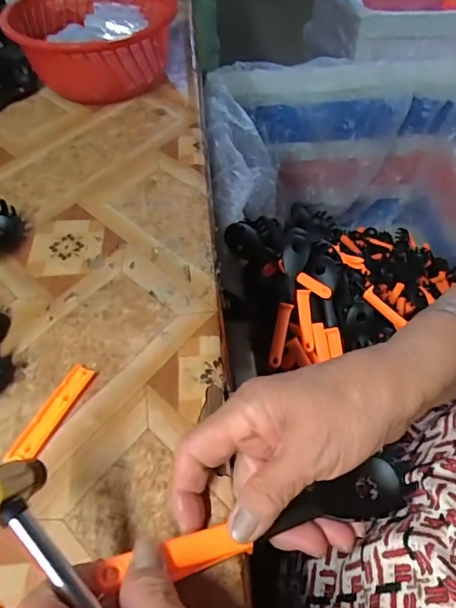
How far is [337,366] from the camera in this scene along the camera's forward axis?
0.826 feet

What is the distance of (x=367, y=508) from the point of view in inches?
10.23

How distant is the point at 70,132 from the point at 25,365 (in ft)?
0.924

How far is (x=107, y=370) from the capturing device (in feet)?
1.036

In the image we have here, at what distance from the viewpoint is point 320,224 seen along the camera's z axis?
712 mm

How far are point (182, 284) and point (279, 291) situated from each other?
263mm

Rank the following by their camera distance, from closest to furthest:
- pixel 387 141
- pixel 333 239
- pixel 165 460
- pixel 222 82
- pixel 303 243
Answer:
pixel 165 460
pixel 303 243
pixel 222 82
pixel 387 141
pixel 333 239

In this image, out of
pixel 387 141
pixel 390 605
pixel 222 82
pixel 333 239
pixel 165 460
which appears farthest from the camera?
pixel 333 239

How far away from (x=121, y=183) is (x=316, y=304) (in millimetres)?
281

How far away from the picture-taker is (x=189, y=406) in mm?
298

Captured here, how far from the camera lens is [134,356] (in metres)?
0.321

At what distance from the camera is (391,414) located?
238 mm

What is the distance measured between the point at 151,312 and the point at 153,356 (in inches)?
1.38

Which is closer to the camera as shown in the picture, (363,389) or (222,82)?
(363,389)

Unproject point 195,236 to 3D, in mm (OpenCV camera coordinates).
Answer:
(-26, -56, 391)

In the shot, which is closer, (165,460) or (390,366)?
(390,366)

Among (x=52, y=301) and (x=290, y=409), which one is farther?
(x=52, y=301)

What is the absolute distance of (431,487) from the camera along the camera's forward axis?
9.67 inches

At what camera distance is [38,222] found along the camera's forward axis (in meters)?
0.406

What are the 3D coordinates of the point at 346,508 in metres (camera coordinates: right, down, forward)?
(0.064, 0.111, 0.260)

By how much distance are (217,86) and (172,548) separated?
97.9 centimetres

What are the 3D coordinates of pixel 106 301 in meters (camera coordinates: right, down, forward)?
(-0.089, -0.002, 0.350)

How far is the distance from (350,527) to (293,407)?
0.076m
